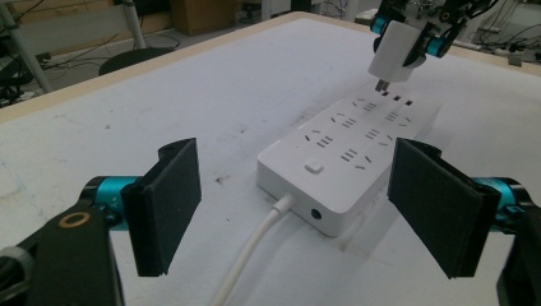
Input: Please estimate how far the spot at x=397, y=231 lies from the white charger at x=394, y=58.
Output: 15 centimeters
Input: Depth to the white charger at x=394, y=58, please.
Output: 25 centimeters
Input: Tell me the distance from the camera to the spot at x=140, y=142.
Output: 29 centimeters
Input: Need depth of the spot at x=496, y=130 from the camera.
Output: 33 centimeters
Input: Can you tell how far the spot at x=371, y=223 is from the camera?
Output: 22 centimeters
Input: Report the depth value at the spot at x=476, y=284.
Output: 18 centimeters
Input: Where along the depth axis is the spot at x=161, y=43, counting from the camera?
Output: 247 centimeters
Input: Distance of the spot at x=476, y=284 relative to the spot at x=65, y=28?
Output: 196 centimeters
